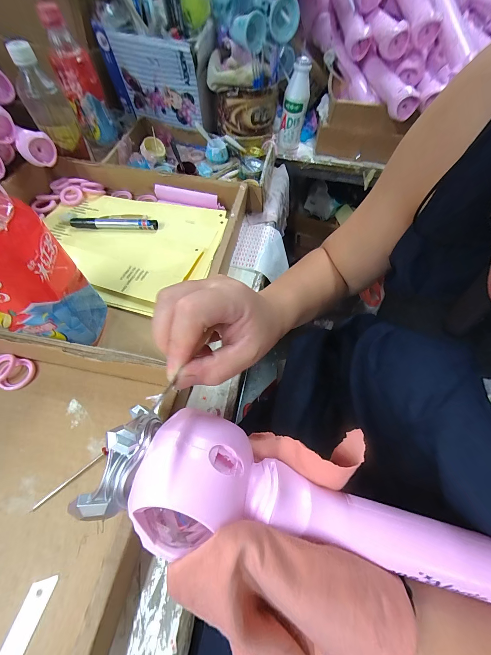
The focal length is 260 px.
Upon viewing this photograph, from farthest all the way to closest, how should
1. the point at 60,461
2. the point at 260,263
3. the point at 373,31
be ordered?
the point at 373,31, the point at 260,263, the point at 60,461

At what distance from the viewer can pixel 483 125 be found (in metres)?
0.15

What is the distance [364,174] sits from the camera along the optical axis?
59.3cm

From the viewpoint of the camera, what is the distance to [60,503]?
24.4cm

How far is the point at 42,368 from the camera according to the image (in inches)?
12.27

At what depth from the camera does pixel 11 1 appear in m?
0.39

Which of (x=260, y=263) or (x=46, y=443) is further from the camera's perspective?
(x=260, y=263)

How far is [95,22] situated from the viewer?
426 mm

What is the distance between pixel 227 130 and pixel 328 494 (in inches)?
26.03

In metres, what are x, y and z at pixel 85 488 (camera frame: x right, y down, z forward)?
(-0.154, 0.155, 0.252)

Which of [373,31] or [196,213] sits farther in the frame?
[373,31]

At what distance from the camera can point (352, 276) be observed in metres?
0.32

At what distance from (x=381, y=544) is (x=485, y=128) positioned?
0.26m

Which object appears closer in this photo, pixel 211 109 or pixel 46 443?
pixel 46 443

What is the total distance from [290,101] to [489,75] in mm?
501

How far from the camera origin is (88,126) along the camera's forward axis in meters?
0.46

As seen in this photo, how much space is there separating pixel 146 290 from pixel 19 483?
243mm

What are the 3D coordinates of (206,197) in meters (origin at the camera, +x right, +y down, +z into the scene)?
(-0.067, -0.225, 0.455)

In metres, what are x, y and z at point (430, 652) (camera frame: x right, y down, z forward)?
(0.113, 0.198, 0.161)

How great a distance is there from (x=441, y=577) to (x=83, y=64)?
0.73 metres

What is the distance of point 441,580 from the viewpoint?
166 millimetres

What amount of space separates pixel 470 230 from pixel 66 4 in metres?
0.66

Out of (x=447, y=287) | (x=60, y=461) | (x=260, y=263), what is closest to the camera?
(x=447, y=287)
